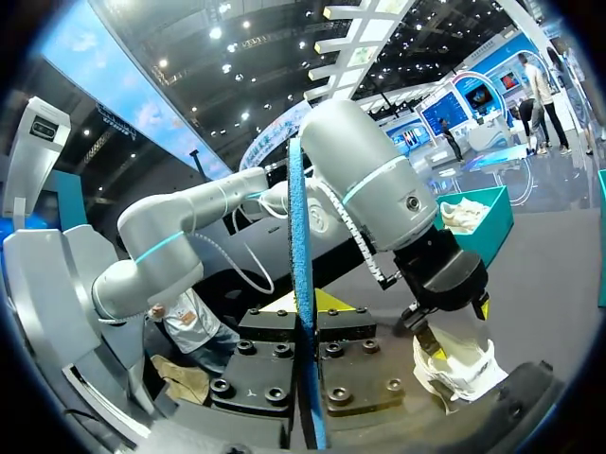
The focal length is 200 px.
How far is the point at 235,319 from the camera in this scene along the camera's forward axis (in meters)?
2.499

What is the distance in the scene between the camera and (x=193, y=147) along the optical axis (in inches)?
221.59

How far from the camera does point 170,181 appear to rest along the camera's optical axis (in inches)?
222.04

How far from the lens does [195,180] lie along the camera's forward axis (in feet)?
19.462

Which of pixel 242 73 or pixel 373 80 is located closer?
pixel 242 73

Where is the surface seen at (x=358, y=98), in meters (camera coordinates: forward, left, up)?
(6.836, -2.031, 4.760)

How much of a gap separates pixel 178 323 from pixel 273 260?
5.609 ft

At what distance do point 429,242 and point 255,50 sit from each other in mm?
6012

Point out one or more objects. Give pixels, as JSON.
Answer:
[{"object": "insole", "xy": [303, 313]}]

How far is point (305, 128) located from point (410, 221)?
0.157 metres

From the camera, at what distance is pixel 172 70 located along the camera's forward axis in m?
3.135

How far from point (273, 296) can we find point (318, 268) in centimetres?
75.2

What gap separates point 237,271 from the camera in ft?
8.344

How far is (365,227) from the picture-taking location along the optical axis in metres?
0.211

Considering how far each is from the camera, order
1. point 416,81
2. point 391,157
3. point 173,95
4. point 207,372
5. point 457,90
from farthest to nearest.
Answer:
point 416,81
point 457,90
point 173,95
point 207,372
point 391,157

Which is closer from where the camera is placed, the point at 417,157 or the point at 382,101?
the point at 417,157

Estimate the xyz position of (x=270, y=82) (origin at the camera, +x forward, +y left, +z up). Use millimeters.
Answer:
(5155, 1157, 4208)

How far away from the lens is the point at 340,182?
0.679 feet
